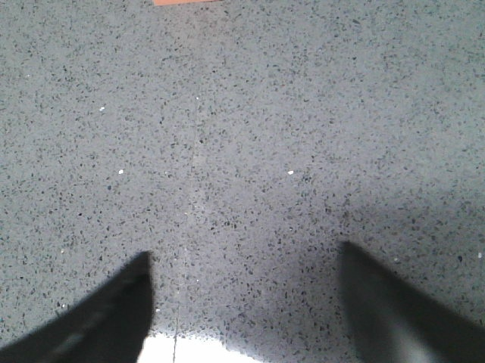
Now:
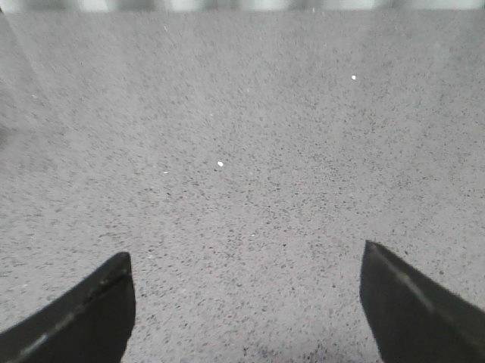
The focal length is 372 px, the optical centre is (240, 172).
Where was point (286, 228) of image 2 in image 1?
[356, 38]
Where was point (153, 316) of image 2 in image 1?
[225, 129]
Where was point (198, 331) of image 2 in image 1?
[269, 141]
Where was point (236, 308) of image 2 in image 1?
[305, 119]
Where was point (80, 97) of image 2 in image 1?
out of view
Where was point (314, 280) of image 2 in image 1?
[386, 90]
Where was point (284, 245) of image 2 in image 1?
[354, 57]
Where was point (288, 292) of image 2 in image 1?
[358, 103]
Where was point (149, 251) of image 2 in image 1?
[214, 71]
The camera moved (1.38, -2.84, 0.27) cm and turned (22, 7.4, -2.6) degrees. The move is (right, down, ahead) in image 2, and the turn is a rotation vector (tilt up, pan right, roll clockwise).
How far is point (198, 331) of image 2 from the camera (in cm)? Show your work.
Same point in image 1: (269, 141)
Lens distortion: small
Corrected for the turn = (269, 141) rotated by (-22, -7.4, 2.6) degrees = (219, 288)
Disparity in y = 288 - 331 = -43 px
Pixels from centre = 288 - 172 = 116 px
Depth = (focal length × move down - pixels from centre × move ahead) / disparity = (372 × (-2.84) - 116 × 0.27) / (-43) = (-1056.48 - 31.32) / (-43) = -1087.8 / (-43) = 25.3 cm
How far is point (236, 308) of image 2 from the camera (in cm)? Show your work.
Same point in image 1: (305, 119)
Lens distortion: small
Corrected for the turn = (305, 119) rotated by (-22, -7.4, 2.6) degrees = (256, 266)
Disparity in y = 266 - 308 = -42 px
Pixels from centre = 266 - 172 = 94 px
Depth = (focal length × move down - pixels from centre × move ahead) / disparity = (372 × (-2.84) - 94 × 0.27) / (-42) = (-1056.48 - 25.38) / (-42) = -1081.86 / (-42) = 25.8 cm
